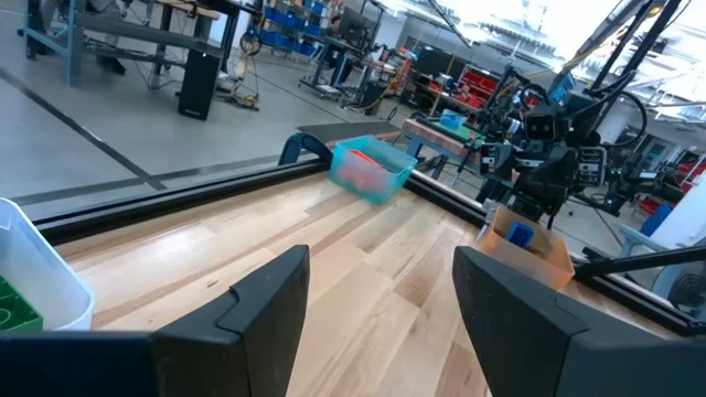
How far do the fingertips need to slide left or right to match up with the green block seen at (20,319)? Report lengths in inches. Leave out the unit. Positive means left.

8.2

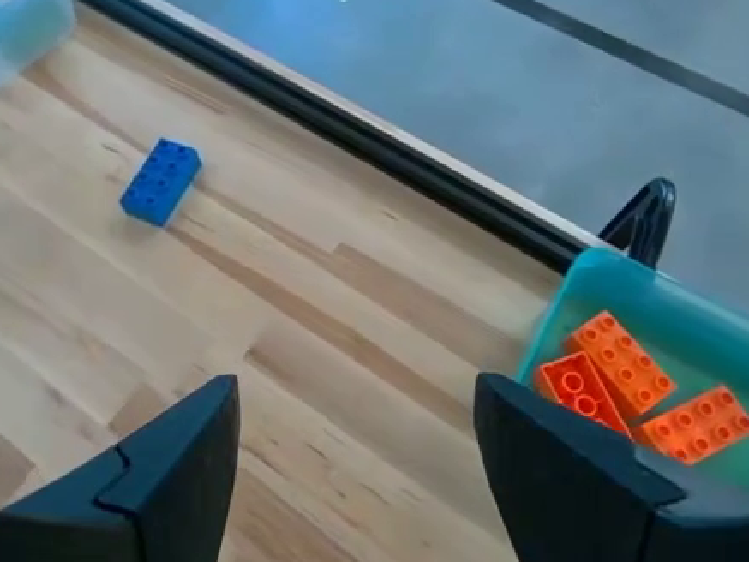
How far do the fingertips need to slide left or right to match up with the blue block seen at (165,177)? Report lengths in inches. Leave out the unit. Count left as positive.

4.8

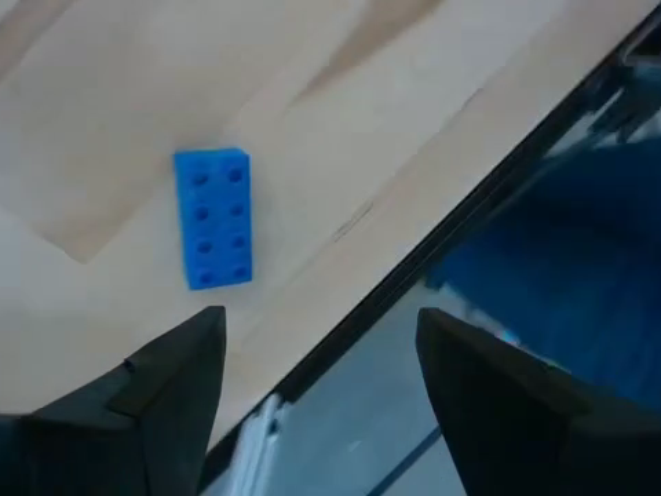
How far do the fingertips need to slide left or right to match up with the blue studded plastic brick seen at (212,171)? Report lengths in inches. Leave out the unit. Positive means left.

1.7

